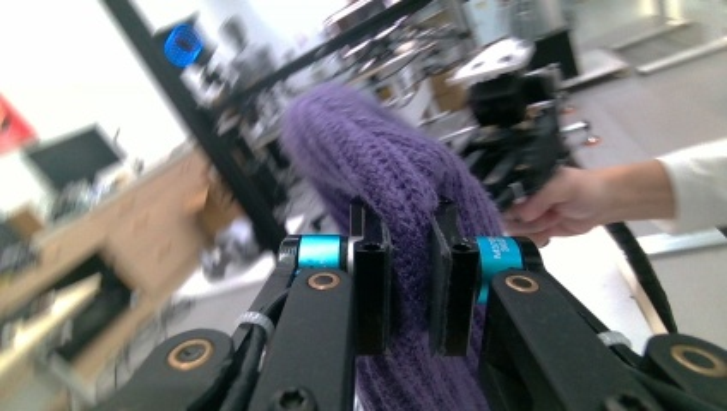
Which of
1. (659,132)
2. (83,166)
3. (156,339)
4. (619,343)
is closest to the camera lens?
(619,343)

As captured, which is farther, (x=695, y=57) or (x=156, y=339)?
(x=695, y=57)

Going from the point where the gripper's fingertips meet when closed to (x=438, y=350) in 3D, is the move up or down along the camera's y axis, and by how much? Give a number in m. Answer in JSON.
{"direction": "down", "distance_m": 0.029}

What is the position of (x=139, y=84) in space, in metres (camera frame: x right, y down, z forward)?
(-2.139, -1.149, 3.526)

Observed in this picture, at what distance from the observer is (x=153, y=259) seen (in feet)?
9.016

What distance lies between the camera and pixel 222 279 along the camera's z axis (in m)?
2.499

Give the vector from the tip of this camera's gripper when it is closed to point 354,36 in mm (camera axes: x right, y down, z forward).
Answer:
(-41, -550, 1083)

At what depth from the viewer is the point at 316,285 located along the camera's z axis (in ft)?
0.240

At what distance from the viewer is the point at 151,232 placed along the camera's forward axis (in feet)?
9.186

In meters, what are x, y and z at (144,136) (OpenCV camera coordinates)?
(-2.051, -0.646, 3.464)

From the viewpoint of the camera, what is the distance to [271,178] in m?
3.629

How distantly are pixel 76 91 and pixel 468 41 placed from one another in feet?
10.297

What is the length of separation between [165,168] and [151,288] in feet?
3.307

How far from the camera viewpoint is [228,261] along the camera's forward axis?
249.3 cm

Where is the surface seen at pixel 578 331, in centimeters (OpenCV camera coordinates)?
(3.5, 2.1, 6.0)

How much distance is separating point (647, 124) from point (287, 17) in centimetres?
295.9

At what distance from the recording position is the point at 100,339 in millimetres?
2338

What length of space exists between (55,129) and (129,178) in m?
0.654

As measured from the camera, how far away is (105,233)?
2.490 m

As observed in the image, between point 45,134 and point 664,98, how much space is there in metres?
4.331

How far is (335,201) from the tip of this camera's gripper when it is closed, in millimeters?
21

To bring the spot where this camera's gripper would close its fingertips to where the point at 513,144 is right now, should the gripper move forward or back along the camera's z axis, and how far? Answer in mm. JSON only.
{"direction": "forward", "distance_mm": 158}

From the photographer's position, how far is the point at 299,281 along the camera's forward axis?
0.244 ft

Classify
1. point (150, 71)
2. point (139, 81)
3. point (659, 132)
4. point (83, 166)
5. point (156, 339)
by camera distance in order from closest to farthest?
point (150, 71) → point (659, 132) → point (156, 339) → point (83, 166) → point (139, 81)

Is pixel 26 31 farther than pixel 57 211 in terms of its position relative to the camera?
Yes

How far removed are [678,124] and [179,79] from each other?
245.8 cm

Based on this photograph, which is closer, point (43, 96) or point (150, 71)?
point (150, 71)
